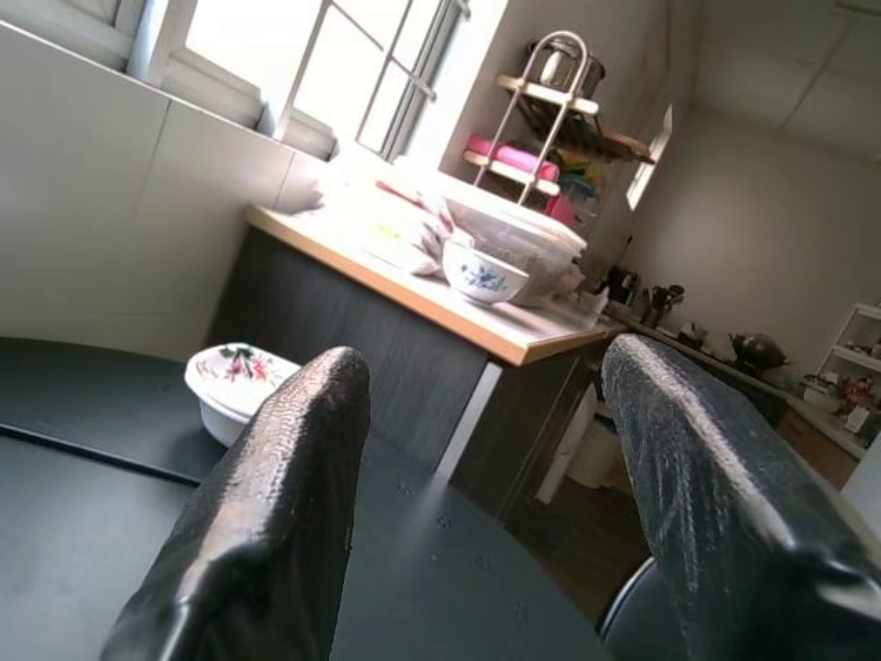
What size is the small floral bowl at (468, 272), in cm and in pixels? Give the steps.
True size: about 10.6 cm
Edges: (442, 260), (516, 294)
Size in the image = sqrt((516 - 442)^2 + (294 - 260)^2) = 81 px
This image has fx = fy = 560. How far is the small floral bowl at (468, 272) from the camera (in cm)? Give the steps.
Depth = focal length * true size / size in the image = 560 * 10.6 / 81 = 73.3 cm
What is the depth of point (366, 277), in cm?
68.0
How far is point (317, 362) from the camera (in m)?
0.090
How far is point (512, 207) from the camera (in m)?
0.880
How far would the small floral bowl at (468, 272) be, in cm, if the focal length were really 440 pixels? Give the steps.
Depth = focal length * true size / size in the image = 440 * 10.6 / 81 = 57.6 cm
